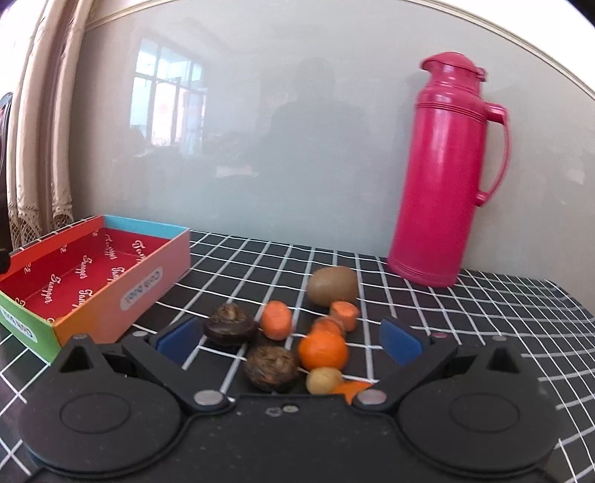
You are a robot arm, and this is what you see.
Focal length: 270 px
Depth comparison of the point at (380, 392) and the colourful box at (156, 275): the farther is the colourful box at (156, 275).
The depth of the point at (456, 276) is 0.41 meters.
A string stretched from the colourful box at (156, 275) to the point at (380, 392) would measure 0.28 meters.
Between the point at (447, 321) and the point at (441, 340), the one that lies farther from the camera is the point at (447, 321).
